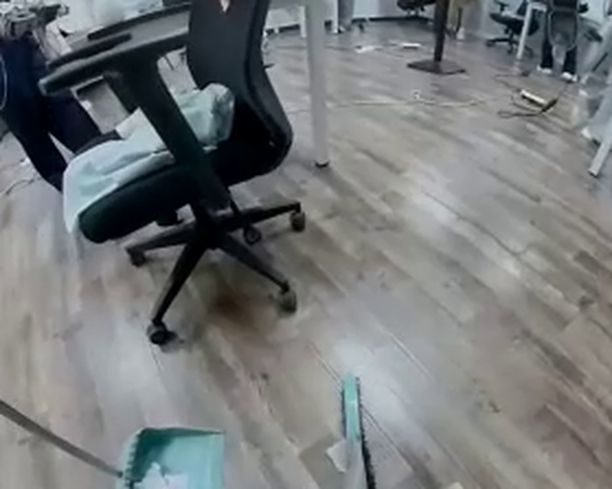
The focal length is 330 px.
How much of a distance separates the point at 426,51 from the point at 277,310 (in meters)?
3.684

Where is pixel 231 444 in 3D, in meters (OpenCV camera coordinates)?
(-0.192, 0.464, 0.690)

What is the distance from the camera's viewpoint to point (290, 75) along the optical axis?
2851 millimetres

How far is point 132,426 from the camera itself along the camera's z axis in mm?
747

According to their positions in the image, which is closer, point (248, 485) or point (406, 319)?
point (248, 485)

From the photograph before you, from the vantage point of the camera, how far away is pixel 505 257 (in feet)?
3.462

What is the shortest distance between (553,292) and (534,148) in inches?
46.06

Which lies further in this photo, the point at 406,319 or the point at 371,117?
the point at 371,117

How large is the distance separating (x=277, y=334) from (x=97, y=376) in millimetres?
572

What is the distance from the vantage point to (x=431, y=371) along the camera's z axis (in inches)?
30.29

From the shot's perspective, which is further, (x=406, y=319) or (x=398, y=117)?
(x=398, y=117)

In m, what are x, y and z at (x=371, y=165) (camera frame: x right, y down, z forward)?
(0.299, -0.374, 1.564)

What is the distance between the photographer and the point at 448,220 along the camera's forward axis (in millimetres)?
1224

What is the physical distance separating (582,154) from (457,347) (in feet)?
5.763

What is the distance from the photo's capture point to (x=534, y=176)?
1.458 m

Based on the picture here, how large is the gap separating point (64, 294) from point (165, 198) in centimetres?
84.2

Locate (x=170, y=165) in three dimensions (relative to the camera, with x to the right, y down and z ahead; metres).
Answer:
(-0.286, -0.174, 0.711)

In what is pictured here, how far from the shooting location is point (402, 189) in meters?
1.395

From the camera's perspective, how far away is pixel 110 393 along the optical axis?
32.63 inches

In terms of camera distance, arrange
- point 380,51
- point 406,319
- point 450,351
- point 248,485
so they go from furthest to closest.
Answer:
point 380,51
point 406,319
point 450,351
point 248,485

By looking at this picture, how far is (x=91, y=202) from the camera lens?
668mm

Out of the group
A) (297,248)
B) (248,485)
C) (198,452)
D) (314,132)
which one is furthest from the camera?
(314,132)

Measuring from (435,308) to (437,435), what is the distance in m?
0.388
